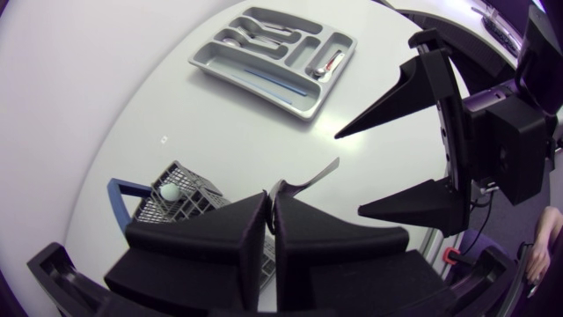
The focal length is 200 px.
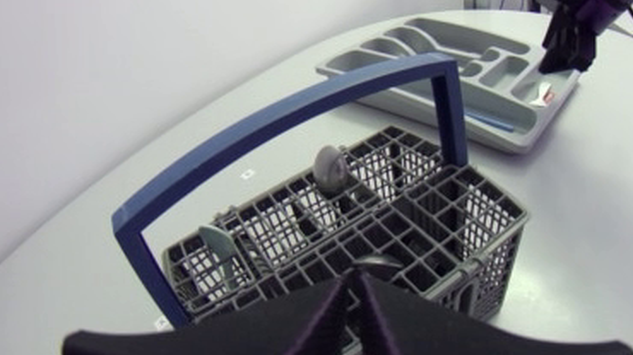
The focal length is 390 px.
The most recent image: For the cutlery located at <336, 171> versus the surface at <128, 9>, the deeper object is the surface at <128, 9>.
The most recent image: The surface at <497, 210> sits 9.1 in from the camera.
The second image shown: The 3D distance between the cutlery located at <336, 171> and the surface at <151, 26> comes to 21.0 in.
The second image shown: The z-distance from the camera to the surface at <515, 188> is 15.6 in.
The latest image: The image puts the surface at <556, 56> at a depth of 14.6 in.
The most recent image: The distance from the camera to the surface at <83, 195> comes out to 23.4 in.
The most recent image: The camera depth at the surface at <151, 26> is 24.2 in.
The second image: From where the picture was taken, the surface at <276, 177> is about 19.9 in away.
